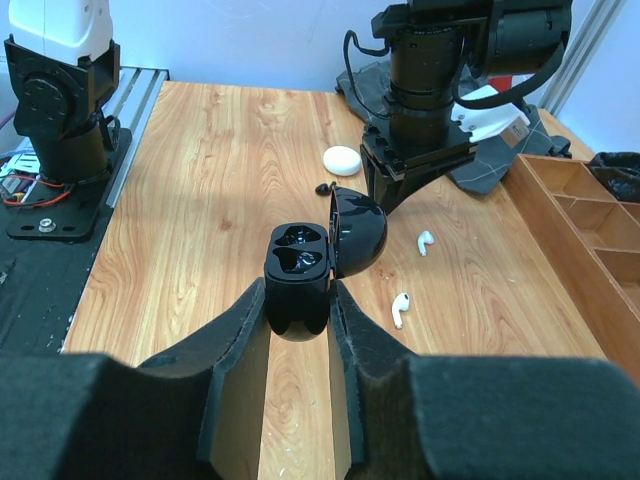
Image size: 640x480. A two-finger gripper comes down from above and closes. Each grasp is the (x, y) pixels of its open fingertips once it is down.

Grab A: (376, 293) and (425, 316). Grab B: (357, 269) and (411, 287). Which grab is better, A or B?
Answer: A

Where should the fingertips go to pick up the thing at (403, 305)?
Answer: [[377, 298], [422, 314]]

